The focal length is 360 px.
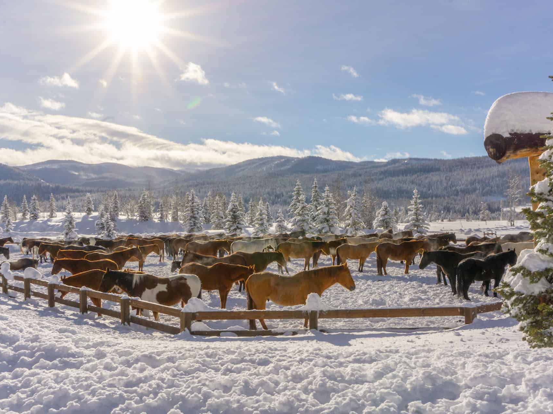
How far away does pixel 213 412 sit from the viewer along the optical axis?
4978 mm

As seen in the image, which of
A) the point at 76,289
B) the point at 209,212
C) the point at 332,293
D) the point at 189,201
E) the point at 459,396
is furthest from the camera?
the point at 209,212

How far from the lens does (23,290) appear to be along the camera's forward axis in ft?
43.2

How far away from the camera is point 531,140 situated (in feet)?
27.4

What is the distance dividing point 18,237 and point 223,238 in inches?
1475

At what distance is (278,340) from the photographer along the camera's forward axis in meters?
7.94

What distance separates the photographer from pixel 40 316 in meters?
10.6

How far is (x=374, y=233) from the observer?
32659mm

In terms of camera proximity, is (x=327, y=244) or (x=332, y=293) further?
(x=327, y=244)

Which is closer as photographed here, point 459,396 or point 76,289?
point 459,396

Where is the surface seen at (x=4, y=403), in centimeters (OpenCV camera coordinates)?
(-405, 292, 526)

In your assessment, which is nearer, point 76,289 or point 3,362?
point 3,362

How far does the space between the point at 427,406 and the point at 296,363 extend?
2.09 metres

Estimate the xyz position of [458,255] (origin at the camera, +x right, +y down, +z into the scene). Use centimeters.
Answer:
(728, 193, 1437)

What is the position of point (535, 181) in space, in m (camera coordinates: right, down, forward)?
(5.82, -0.56, 8.09)

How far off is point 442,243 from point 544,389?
19.0 metres

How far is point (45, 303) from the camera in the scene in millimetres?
12404

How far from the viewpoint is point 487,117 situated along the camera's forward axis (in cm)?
895

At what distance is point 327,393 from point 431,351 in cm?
227

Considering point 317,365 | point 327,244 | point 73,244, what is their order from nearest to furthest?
point 317,365, point 327,244, point 73,244

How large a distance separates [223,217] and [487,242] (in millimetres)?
51099

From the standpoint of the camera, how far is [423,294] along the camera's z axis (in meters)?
13.6

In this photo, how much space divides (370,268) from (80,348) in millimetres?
16065
